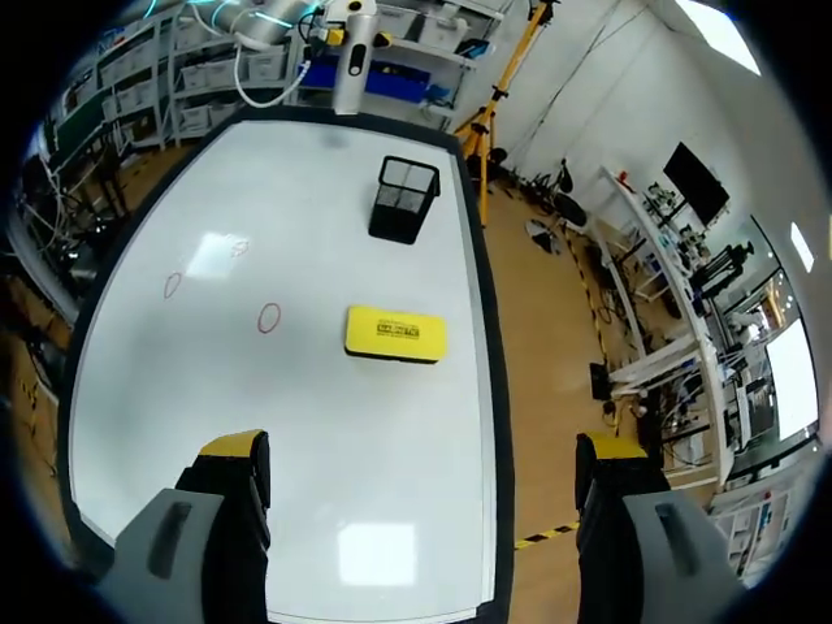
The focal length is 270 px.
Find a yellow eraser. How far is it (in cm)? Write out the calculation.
Position in the image: (382, 334)
Edge pixels: (347, 329), (444, 340)
Apparent span = √((444 − 347)² + (340 − 329)²) = 98 px
Physical span ≈ 10.6 cm
Distance from the camera = focal length × physical span ÷ apparent span = 270 × 10.6 ÷ 98 = 29.2 cm
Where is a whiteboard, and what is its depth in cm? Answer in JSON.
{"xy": [215, 338], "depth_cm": 24.4}
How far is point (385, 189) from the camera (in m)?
0.313
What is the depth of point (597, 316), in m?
1.763
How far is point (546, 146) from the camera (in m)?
2.027
